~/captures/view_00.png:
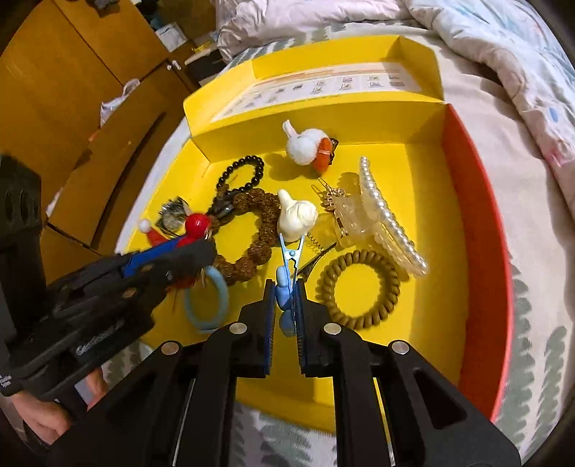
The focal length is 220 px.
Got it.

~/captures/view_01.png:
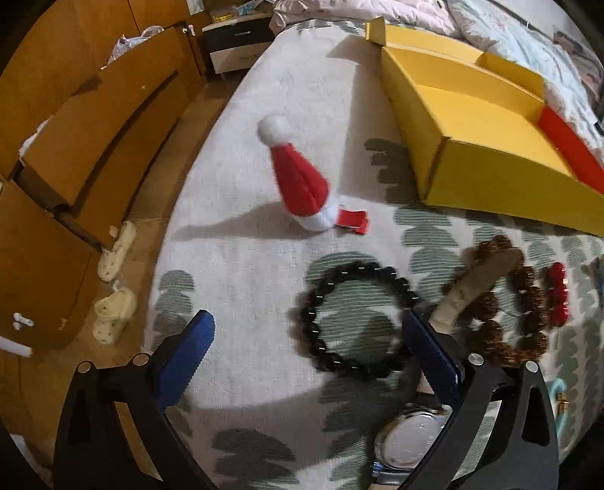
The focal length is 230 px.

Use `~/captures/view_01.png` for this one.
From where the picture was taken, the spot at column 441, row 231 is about 0.14m away.
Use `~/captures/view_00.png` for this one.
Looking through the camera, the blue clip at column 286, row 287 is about 0.11m away.
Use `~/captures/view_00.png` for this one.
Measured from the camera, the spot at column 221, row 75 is 0.31m away.
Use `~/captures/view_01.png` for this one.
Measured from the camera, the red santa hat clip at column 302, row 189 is 0.11m away.
